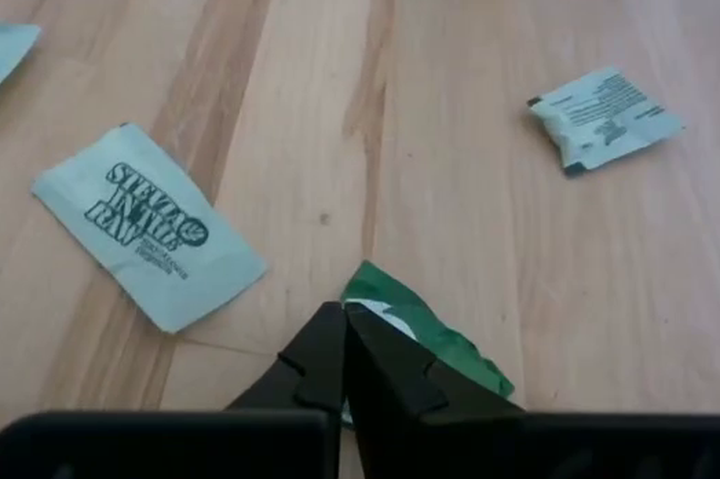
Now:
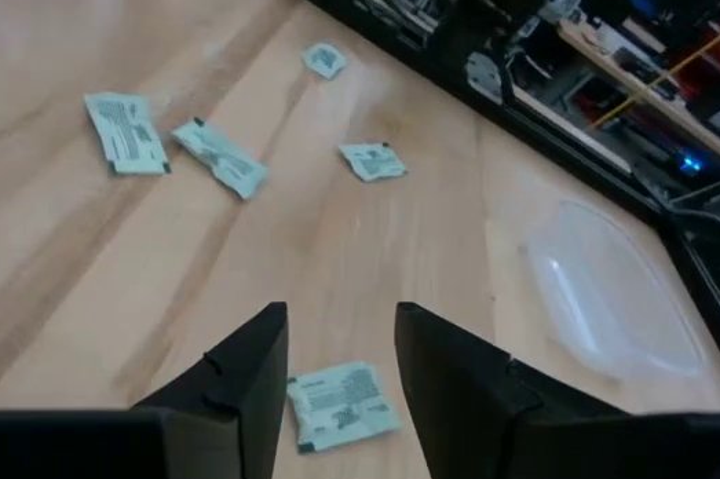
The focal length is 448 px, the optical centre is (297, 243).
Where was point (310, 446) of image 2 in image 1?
[579, 167]
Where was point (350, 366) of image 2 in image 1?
[598, 76]
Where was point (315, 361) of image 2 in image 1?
[546, 82]
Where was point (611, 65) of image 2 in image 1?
out of view
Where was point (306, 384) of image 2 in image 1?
[553, 102]
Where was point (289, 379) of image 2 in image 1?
[531, 101]
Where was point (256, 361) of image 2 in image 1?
on the gripper
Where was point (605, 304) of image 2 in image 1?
out of view
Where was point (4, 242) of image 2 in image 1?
[167, 16]
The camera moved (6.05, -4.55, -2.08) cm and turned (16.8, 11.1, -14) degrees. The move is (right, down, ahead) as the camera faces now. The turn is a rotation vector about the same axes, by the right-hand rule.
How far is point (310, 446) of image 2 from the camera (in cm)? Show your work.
Match in image 1: (579, 167)
Lens distortion: small
Corrected for the turn = (579, 167) rotated by (-16.8, -11.1, 14) degrees = (467, 354)
Parallax in x = 467 - 310 = 157 px
Pixels from centre = 467 - 297 = 170 px
Depth = (focal length * move right - pixels from centre * move ahead) / parallax = (448 * 6.05 - 170 * (-2.08)) / 157 = (2710.4 - (-353.6)) / 157 = 3064 / 157 = 19.5 cm
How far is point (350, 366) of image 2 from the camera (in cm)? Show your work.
Match in image 1: (598, 76)
Lens distortion: small
Corrected for the turn = (598, 76) rotated by (-16.8, -11.1, 14) degrees = (489, 279)
Parallax in x = 489 - 350 = 139 px
Pixels from centre = 489 - 297 = 192 px
Depth = (focal length * move right - pixels from centre * move ahead) / parallax = (448 * 6.05 - 192 * (-2.08)) / 139 = (2710.4 - (-399.36)) / 139 = 3109.76 / 139 = 22.4 cm
